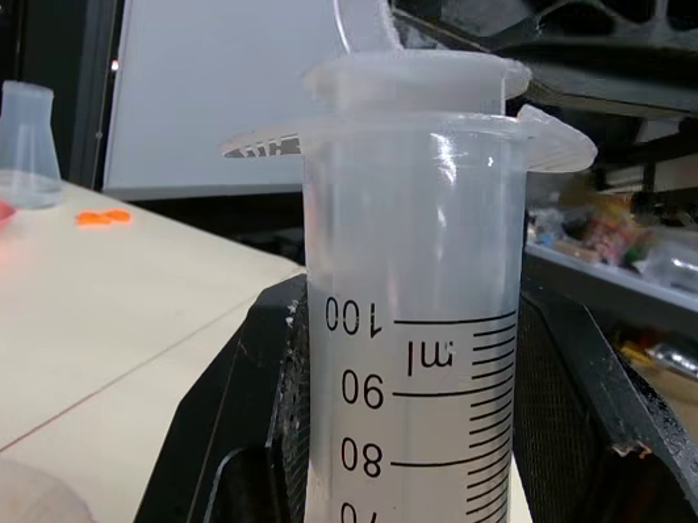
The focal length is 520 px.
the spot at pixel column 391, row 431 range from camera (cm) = 7.5
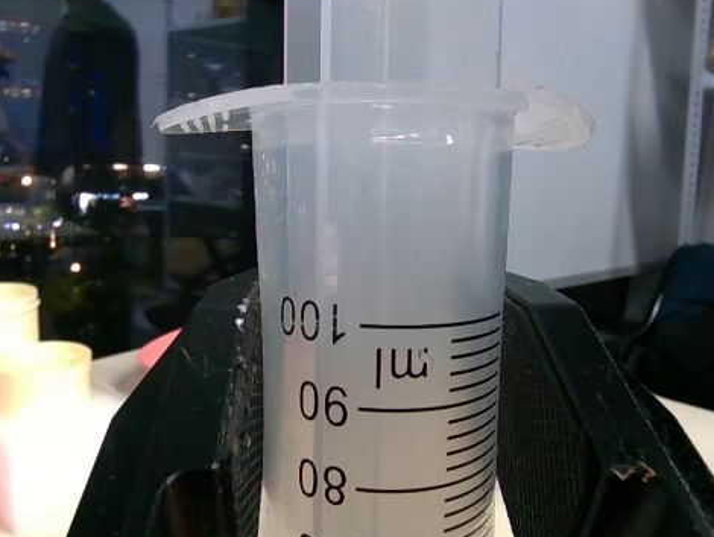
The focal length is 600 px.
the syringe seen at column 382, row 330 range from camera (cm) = 7.3
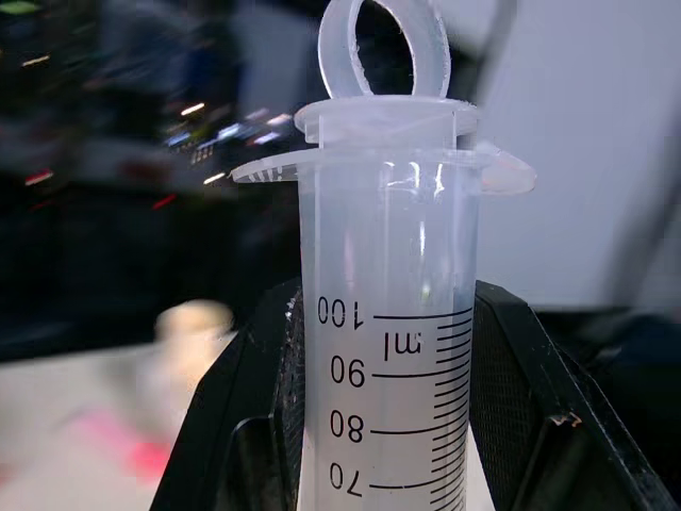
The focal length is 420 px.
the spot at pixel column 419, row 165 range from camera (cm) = 7.3
